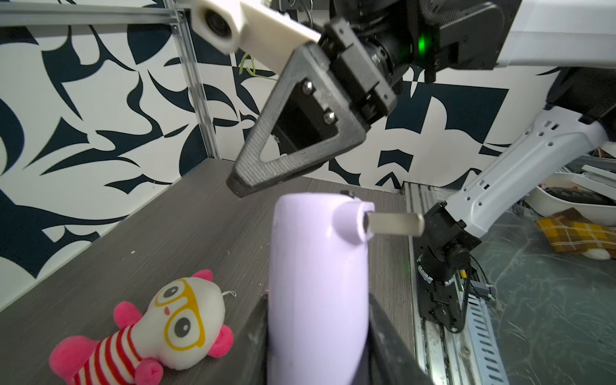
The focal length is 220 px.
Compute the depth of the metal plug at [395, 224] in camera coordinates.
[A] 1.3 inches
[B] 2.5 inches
[B]
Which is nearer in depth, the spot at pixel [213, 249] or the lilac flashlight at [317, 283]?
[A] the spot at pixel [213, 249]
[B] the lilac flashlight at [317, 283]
[B]
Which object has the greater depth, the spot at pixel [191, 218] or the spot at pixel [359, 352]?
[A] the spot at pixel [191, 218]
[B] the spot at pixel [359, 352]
[A]
